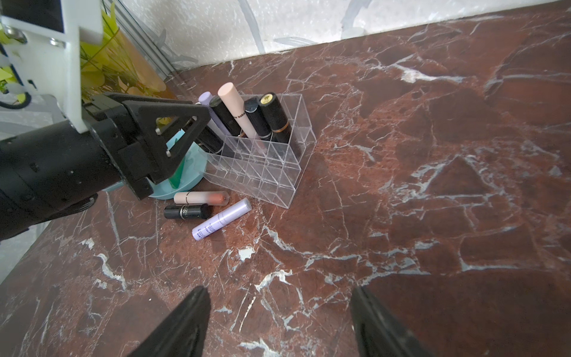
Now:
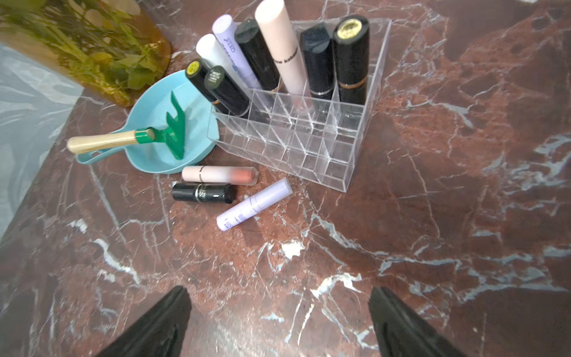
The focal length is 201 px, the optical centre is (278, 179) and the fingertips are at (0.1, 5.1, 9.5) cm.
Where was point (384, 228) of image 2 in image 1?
[311, 234]
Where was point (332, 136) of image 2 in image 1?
[280, 168]
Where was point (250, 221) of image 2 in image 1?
[218, 233]
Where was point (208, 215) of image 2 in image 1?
[189, 230]
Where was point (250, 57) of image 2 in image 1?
[219, 115]
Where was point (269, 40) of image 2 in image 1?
[227, 105]
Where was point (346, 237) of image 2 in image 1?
[285, 242]
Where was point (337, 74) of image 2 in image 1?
[270, 124]
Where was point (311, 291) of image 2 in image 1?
[255, 286]
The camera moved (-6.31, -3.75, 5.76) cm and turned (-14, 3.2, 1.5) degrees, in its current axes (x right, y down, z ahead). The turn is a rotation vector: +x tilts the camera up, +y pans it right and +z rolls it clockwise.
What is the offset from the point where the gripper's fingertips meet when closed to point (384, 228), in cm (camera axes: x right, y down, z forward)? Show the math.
Same point in image 1: (311, 234)
Lens distortion: small
With the camera's turn undone = (311, 234) rotated by (14, -3.2, -1.5) degrees = (299, 183)
Shift in x = 299 − 384 = -85 px
Pixels from centre = 299 − 278 = 21 px
Depth = (focal length × move right − pixels from centre × move ahead) / shift = (201 × (-6.31) − 21 × 5.76) / (-85) = (-1268.31 − 120.96) / (-85) = -1389.27 / (-85) = 16.3 cm
Right of the camera ≈ 8.5 cm
Down from the camera ≈ 3.7 cm
Offset = (right, down, depth) − fingertips = (8.5, 3.7, 16.3) − (0.1, 5.1, 9.5) = (8.4, -1.4, 6.8) cm
Between the fingers? no
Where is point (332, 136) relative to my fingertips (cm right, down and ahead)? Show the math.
Same point in image 1: (280, 168)
Lens distortion: small
With the camera's turn undone = (280, 168) rotated by (14, -3.2, -1.5) degrees = (268, 117)
Shift in x = 268 − 332 = -64 px
Pixels from centre = 268 − 278 = -10 px
Depth = (focal length × move right − pixels from centre × move ahead) / shift = (201 × (-6.31) − (-10) × 5.76) / (-64) = (-1268.31 − (-57.6)) / (-64) = -1210.71 / (-64) = 18.9 cm
Right of the camera ≈ 5.0 cm
Down from the camera ≈ -3.8 cm
Offset = (right, down, depth) − fingertips = (5.0, -3.8, 18.9) − (0.1, 5.1, 9.5) = (4.9, -8.9, 9.4) cm
Between the fingers? no
